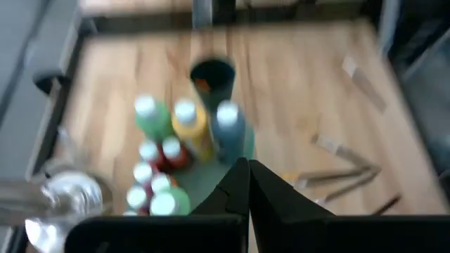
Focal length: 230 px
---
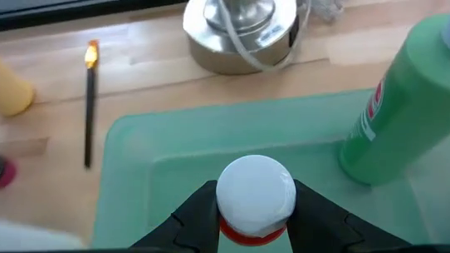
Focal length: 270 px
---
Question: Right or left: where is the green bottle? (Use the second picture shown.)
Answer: right

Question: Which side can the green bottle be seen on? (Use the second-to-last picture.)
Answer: left

